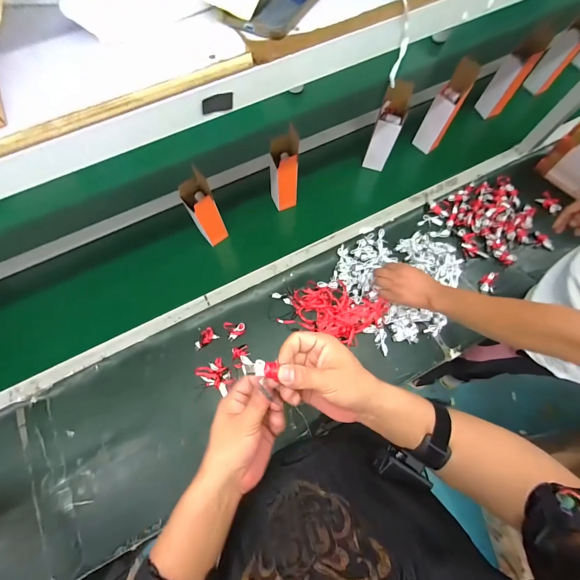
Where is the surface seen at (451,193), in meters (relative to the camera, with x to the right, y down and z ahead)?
(0.497, -0.298, 0.902)

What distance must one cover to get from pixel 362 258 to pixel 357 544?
654mm

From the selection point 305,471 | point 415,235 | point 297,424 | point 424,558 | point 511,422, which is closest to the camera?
point 424,558

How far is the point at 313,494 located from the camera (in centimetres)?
32.8

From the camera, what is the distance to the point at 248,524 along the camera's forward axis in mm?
340

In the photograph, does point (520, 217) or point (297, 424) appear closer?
point (297, 424)

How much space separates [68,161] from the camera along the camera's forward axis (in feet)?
1.048

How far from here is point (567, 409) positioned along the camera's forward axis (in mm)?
1247

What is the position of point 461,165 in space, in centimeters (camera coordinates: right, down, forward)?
(65.1, -47.3, 111.3)

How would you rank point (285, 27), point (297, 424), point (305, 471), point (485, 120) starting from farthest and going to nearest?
point (485, 120) → point (297, 424) → point (305, 471) → point (285, 27)

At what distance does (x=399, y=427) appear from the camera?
1.085ft

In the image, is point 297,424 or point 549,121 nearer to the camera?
point 297,424

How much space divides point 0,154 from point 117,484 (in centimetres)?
68.6

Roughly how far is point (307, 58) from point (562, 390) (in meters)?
1.618

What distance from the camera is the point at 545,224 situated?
35.35 inches

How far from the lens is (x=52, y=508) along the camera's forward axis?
642 mm

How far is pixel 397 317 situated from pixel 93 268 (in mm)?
1027

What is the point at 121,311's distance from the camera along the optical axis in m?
1.144

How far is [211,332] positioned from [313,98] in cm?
89.5

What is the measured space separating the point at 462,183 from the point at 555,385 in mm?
1022

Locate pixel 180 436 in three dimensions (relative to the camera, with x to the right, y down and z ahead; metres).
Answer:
(-0.256, 0.341, 0.682)

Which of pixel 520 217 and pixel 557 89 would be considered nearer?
pixel 520 217

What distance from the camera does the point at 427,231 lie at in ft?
2.809
